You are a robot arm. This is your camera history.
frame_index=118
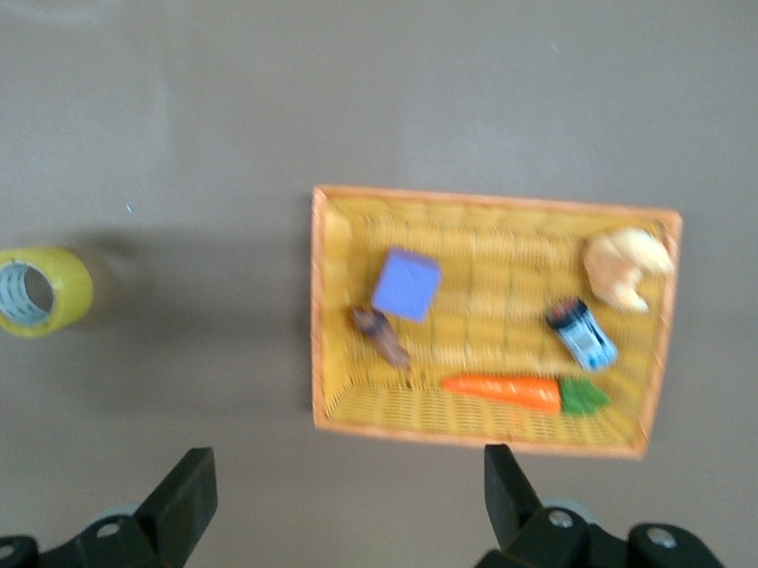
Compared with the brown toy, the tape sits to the left in the photo.
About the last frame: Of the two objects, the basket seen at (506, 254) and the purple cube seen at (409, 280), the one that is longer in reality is the basket.
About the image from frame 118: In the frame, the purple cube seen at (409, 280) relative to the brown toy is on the left.
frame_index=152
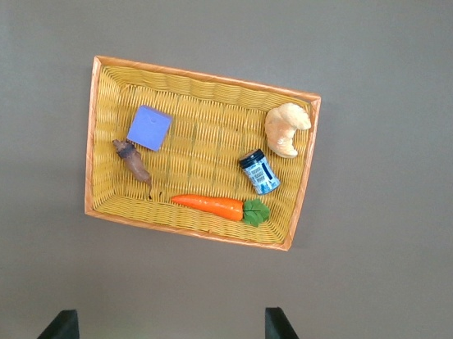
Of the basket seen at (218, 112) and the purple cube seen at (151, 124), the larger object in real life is the basket.
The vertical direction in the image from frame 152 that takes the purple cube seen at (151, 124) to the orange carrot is down.
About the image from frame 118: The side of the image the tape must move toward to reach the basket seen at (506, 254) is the right.
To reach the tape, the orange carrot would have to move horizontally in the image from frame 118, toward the left.
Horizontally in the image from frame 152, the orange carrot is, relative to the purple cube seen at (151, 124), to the right.
